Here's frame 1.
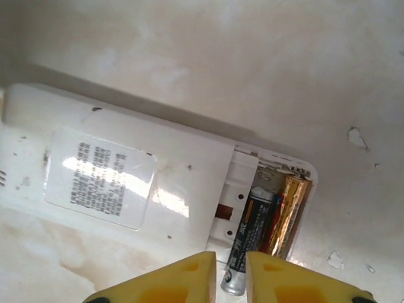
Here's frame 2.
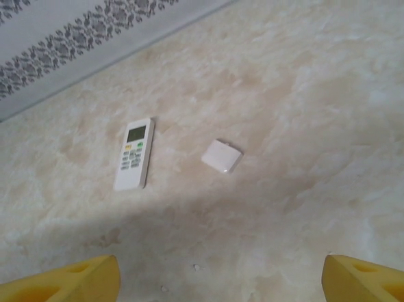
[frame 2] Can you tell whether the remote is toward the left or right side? left
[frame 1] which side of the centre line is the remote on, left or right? left
